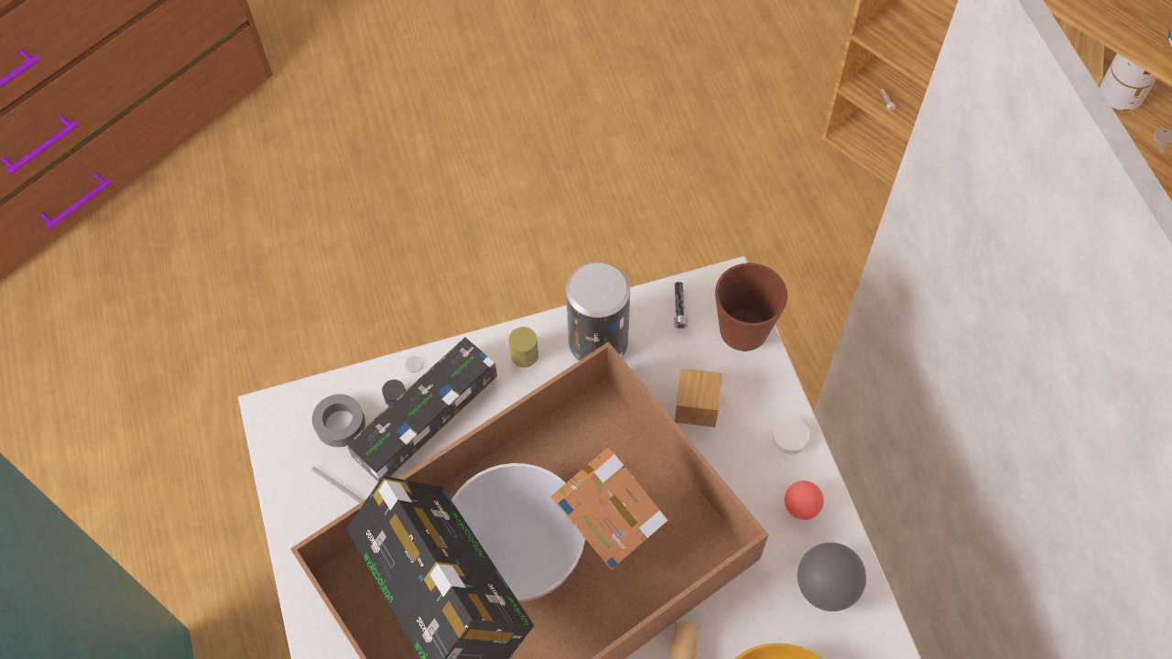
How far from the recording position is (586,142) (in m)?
2.416

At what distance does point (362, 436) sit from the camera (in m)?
1.327

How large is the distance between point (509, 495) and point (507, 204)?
1.119m

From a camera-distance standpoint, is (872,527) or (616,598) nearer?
(616,598)

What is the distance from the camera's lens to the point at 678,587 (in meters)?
1.280

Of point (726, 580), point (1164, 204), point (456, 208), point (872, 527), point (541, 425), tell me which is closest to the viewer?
point (1164, 204)

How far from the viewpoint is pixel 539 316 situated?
4.696 ft

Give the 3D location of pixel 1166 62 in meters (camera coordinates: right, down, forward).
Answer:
(0.800, -0.367, 1.759)

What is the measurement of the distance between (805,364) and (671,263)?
0.302 meters

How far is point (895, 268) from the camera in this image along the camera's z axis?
4.976ft

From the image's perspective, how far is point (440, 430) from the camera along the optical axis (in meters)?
1.367

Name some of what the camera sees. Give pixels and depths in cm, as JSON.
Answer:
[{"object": "bolt", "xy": [679, 307], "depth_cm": 142.1}, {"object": "ball", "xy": [831, 577], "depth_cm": 122.0}]

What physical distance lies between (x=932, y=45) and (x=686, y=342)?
0.998 metres

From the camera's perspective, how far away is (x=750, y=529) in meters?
1.254

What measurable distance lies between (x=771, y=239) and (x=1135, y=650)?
121.7 cm

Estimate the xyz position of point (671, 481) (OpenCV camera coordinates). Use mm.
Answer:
(89, 159, 1333)

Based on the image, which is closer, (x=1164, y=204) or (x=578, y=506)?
(x=1164, y=204)

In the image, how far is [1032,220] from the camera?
1.167 m
